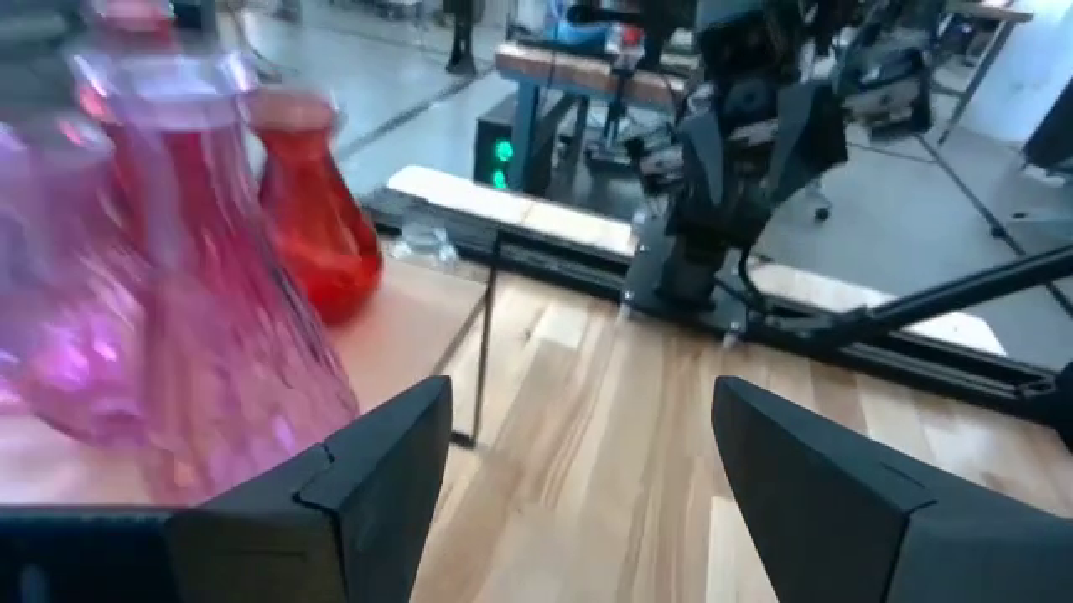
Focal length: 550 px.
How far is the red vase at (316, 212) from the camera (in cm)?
24.5
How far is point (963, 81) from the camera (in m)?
4.408
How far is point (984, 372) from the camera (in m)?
0.543
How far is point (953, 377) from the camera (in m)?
0.526
